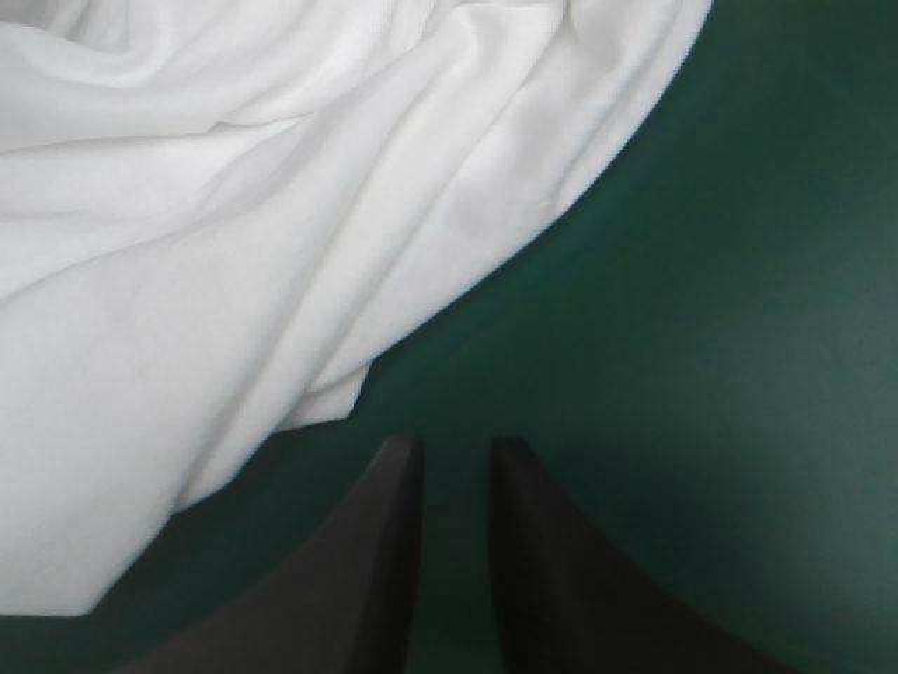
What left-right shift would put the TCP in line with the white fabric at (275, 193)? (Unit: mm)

left by 43

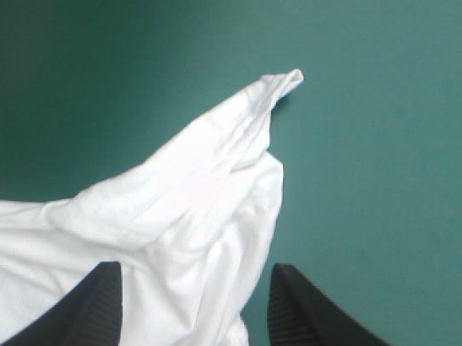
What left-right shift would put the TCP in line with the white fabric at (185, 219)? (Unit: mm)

left by 5

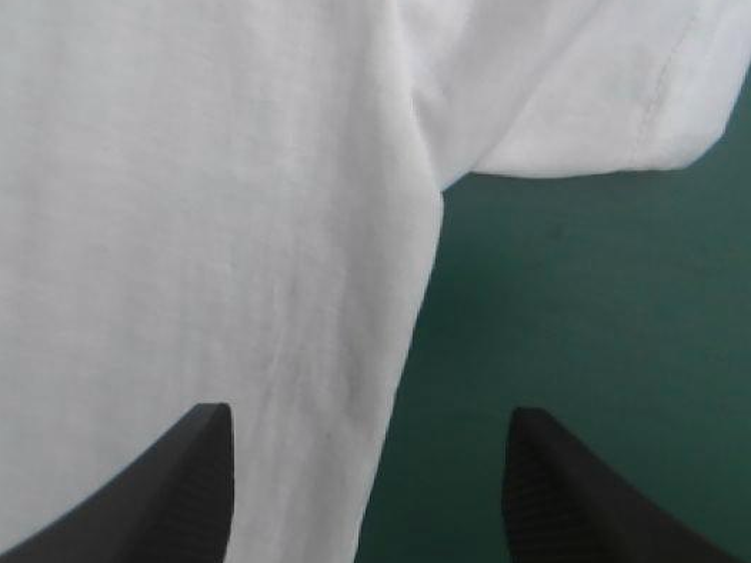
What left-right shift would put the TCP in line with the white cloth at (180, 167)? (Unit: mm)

left by 46

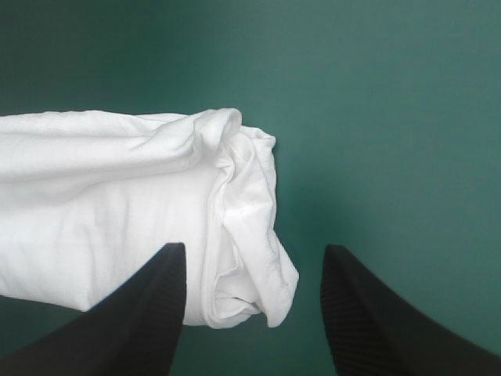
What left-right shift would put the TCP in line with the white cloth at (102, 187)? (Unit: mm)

left by 103

